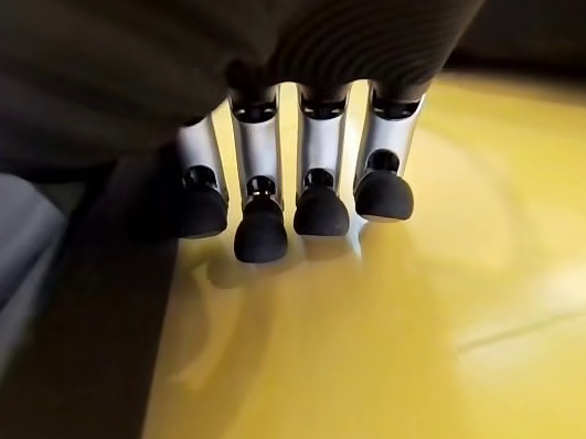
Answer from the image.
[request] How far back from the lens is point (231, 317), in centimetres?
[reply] 11.2 cm.
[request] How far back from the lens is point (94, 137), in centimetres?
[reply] 6.3 cm.
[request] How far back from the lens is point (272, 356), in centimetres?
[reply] 9.9 cm.
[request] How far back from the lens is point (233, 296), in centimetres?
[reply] 11.8 cm.
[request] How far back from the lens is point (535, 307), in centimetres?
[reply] 9.1 cm.
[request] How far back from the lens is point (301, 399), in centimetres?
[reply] 8.8 cm.
